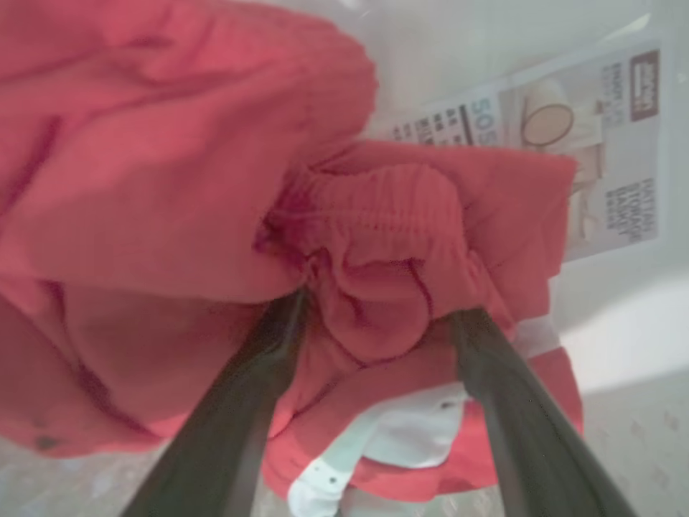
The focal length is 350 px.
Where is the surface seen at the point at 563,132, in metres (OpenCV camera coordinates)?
(0.067, -0.039, 0.100)

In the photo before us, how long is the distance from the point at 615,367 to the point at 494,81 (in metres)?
0.130

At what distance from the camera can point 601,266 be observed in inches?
4.64

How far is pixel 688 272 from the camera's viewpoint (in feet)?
0.368

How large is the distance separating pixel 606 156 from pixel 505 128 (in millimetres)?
34

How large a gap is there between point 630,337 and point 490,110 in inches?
4.31

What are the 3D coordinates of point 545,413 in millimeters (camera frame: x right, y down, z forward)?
(37, 29, 62)

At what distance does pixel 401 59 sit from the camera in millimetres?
99

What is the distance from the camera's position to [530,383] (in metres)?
0.067

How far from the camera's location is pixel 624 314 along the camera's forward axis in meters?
0.126

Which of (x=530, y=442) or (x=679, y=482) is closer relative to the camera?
(x=530, y=442)

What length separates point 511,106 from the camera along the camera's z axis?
10.0cm

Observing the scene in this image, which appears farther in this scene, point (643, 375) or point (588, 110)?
point (643, 375)

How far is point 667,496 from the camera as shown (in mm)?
113

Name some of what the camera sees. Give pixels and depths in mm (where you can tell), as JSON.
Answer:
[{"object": "label sticker", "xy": [619, 143], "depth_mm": 98}, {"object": "clothes", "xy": [146, 179]}]

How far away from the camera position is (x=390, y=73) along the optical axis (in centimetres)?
10.2
